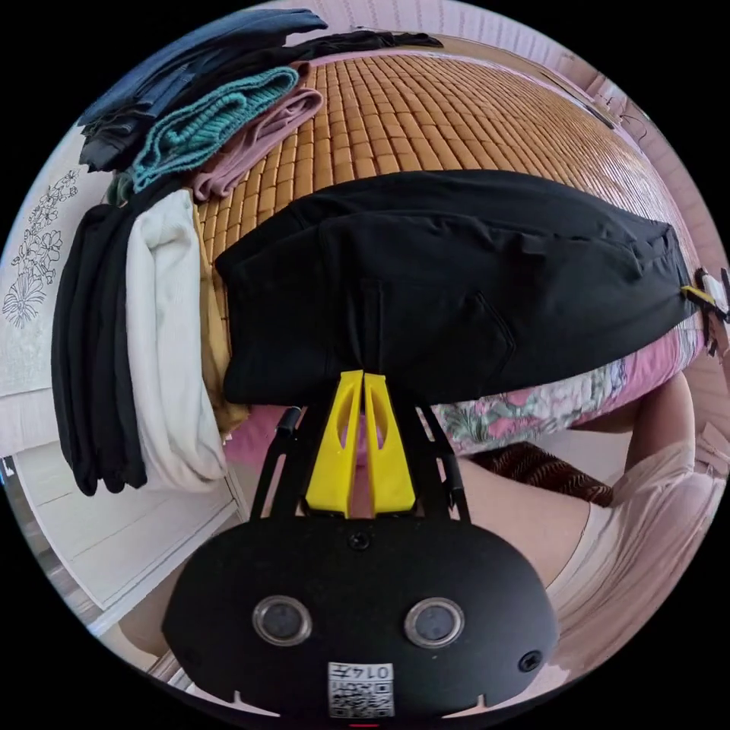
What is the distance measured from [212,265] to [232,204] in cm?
9.3

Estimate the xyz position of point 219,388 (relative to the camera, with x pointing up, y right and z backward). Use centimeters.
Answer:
(-1.8, -15.9, -19.7)

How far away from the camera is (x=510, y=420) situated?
18.6cm

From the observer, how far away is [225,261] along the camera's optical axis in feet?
0.647

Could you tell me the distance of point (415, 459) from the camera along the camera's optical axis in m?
0.074

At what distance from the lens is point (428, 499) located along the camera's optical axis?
0.061m

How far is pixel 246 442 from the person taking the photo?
0.227 m

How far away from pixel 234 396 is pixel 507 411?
0.265m

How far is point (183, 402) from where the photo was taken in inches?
4.95

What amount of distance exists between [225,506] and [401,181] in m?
1.239

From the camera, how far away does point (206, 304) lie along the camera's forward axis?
199 millimetres

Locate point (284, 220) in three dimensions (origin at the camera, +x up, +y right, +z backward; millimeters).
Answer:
(160, -88, -181)

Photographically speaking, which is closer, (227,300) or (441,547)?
(441,547)

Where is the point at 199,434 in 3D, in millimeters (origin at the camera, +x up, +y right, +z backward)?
(-49, -131, -133)

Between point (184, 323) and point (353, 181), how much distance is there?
0.214 m

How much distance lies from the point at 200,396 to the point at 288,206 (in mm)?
207

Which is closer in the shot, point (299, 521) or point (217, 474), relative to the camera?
point (299, 521)

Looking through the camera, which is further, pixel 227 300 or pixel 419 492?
pixel 227 300

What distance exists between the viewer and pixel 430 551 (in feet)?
0.137

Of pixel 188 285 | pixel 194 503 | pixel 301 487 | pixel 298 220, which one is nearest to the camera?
pixel 301 487

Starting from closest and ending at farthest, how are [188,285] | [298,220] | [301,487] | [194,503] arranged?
1. [301,487]
2. [188,285]
3. [298,220]
4. [194,503]

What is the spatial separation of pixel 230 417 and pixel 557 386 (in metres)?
0.351

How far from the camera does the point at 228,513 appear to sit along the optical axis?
75.1 centimetres
